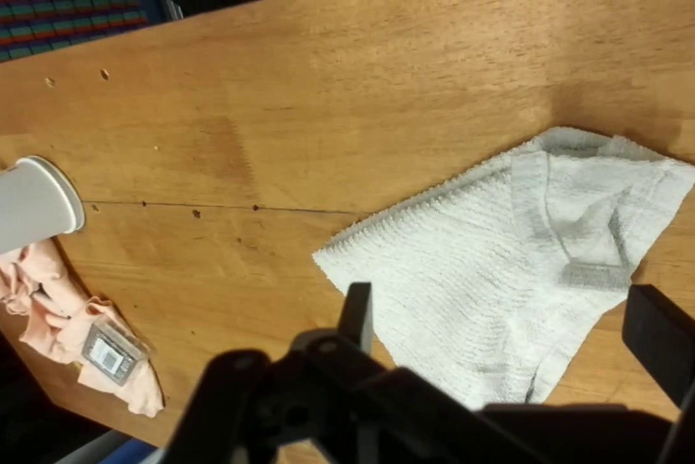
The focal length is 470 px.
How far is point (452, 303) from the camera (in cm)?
34.3
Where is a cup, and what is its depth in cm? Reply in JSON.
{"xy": [38, 200], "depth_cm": 47.7}
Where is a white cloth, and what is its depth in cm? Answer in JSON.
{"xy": [496, 260], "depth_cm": 30.9}
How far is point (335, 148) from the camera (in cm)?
32.1
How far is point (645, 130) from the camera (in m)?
0.23
